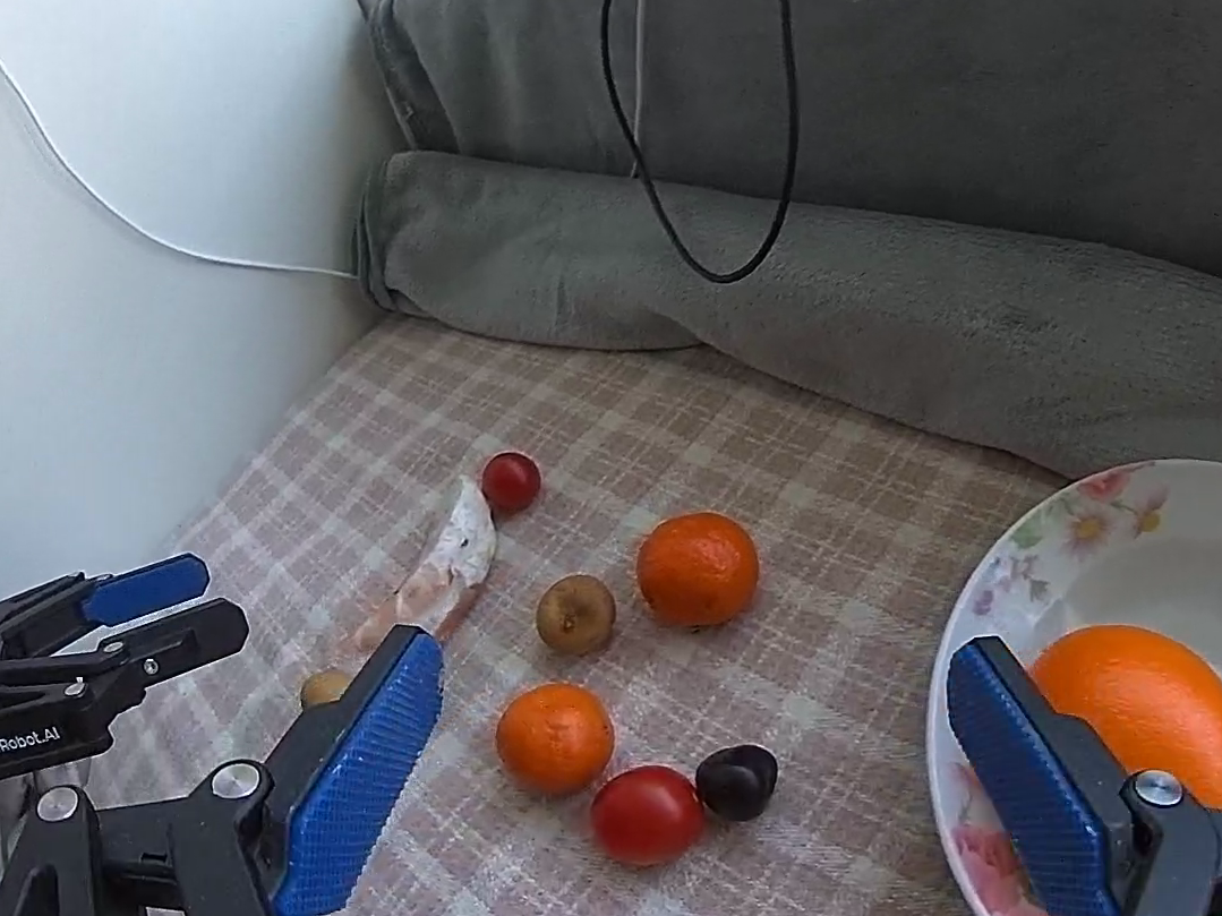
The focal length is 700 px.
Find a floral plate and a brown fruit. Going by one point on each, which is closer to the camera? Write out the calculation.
Floral plate: at (1208, 555), depth ≈ 18.6 cm
Brown fruit: at (573, 616), depth ≈ 23.0 cm
Depths: 18.6 < 23.0
Closer: floral plate
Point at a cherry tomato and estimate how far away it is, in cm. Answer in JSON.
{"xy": [642, 815], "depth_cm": 17.5}
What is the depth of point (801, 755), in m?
0.20
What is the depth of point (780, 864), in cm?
18.0
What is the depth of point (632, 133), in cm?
29.8
